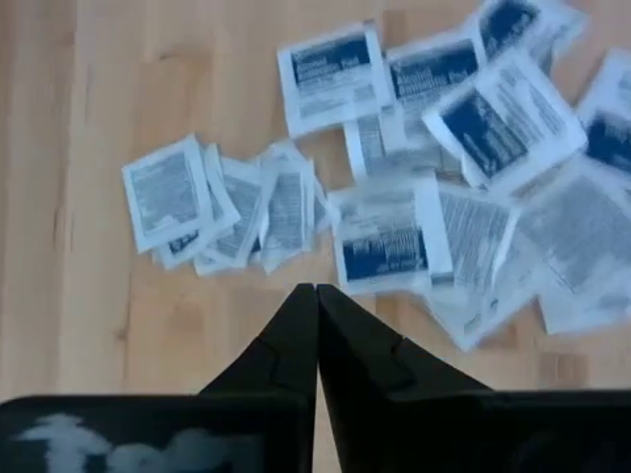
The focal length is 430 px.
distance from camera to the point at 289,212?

20.8 cm

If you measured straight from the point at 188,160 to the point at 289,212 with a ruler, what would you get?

6.2 cm

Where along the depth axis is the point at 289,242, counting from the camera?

20.7 cm

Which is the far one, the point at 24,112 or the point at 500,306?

the point at 24,112

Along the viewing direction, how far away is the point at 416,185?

19.4 cm

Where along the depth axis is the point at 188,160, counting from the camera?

22.0 cm

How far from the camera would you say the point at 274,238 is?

20.8 cm

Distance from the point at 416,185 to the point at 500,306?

6.2 cm

